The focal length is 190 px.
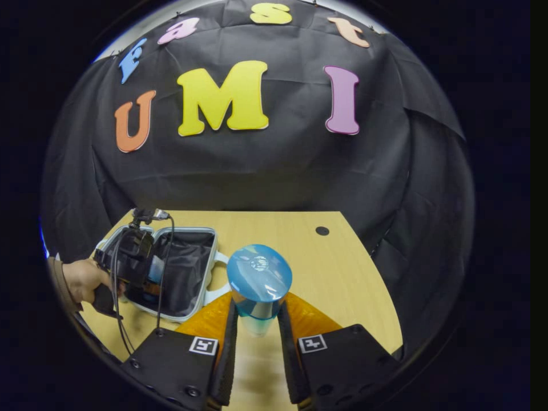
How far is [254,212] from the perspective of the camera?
81.9 cm

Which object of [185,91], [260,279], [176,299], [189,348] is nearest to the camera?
[189,348]

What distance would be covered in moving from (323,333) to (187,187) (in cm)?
81.1

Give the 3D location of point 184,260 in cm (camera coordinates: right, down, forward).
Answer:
(-25.7, 17.6, 47.8)

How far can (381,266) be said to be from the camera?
106.0 centimetres

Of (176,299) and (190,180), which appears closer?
(176,299)

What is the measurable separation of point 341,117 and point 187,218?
31.78 inches

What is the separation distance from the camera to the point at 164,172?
2.374 ft

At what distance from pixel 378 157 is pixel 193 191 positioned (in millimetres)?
860

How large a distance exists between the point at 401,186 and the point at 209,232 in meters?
0.980

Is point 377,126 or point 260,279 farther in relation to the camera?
point 377,126

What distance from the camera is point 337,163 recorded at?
0.751m

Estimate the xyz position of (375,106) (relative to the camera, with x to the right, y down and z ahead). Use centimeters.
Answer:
(46.4, -50.8, 63.3)

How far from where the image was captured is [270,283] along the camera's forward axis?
0.082 metres

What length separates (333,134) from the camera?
682 mm

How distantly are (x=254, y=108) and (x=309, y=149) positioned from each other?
0.278 m

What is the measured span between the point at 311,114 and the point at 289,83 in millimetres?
168

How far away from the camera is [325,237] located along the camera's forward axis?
67.7 centimetres

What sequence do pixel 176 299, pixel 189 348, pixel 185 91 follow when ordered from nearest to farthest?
pixel 189 348
pixel 176 299
pixel 185 91

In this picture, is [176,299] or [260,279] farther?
[176,299]

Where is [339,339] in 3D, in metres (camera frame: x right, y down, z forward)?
(0.033, 0.068, 0.061)

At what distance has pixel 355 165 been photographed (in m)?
0.764

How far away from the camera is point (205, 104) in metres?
0.601
